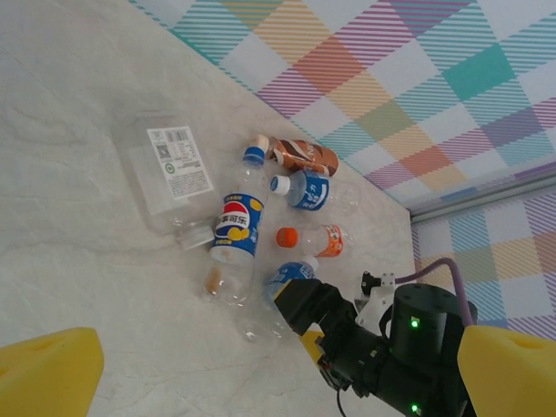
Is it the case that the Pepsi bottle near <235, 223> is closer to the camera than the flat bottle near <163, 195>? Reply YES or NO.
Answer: NO
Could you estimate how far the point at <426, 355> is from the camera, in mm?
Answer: 308 millimetres
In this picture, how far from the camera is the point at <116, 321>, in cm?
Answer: 36.0 centimetres
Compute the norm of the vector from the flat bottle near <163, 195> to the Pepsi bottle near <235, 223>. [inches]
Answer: 3.8 inches
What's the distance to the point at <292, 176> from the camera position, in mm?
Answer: 602 millimetres
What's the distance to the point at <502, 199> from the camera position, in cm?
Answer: 85.8 centimetres
